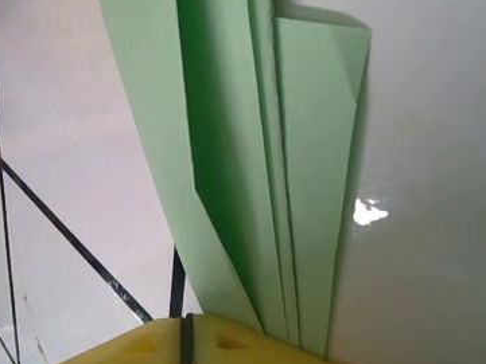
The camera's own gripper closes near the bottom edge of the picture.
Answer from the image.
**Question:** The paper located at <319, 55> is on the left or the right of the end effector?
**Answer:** right

